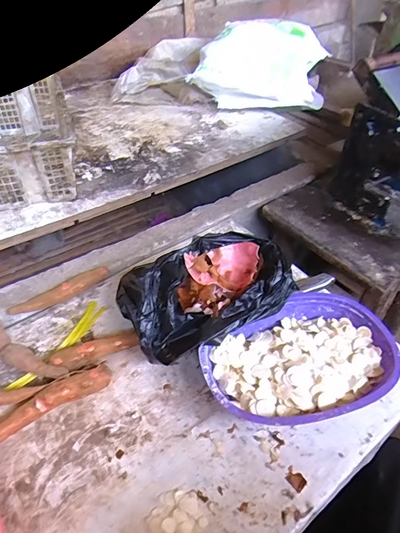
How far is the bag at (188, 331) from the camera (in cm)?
67.0
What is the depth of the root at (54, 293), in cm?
75.7
